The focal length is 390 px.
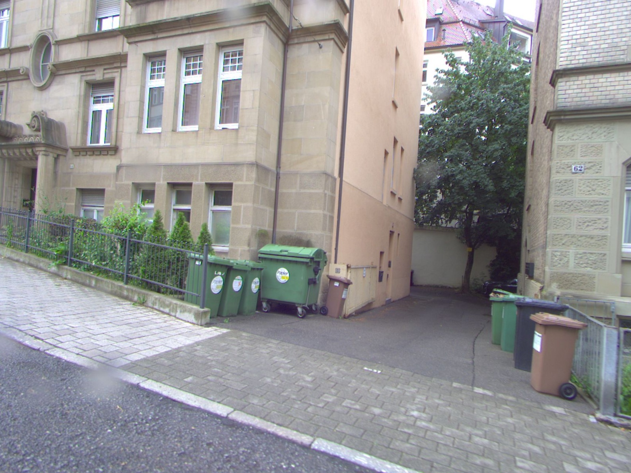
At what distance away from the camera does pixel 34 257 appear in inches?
367

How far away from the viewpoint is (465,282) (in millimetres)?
25798

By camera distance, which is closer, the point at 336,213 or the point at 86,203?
the point at 336,213

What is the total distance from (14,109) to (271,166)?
10227 mm

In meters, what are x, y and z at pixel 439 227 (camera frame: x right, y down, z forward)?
(8.64, -0.58, 26.65)

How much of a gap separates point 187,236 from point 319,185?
3.26 m

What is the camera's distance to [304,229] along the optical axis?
9.20 m

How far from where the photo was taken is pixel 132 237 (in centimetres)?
784

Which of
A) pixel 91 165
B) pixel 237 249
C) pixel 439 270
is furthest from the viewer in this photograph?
pixel 439 270

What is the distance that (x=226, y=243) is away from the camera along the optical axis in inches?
358

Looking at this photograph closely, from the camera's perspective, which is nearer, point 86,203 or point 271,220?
point 271,220

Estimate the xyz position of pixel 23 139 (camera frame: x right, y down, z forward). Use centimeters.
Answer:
(-934, -297, 1300)

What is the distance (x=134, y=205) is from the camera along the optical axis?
329 inches

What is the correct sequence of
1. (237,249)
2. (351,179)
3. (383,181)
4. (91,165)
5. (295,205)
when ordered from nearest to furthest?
1. (237,249)
2. (295,205)
3. (351,179)
4. (91,165)
5. (383,181)

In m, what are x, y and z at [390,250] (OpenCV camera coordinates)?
(3.13, 0.57, 16.02)

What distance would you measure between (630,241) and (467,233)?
51.1 feet

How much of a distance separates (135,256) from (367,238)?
6.93 m

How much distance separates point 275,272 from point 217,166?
2751 mm

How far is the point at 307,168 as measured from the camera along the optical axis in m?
9.30

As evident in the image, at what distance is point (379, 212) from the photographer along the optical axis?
13517 mm

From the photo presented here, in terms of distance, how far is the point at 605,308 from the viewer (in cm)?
674

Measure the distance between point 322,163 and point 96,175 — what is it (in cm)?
720

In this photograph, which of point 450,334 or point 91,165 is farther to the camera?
point 91,165
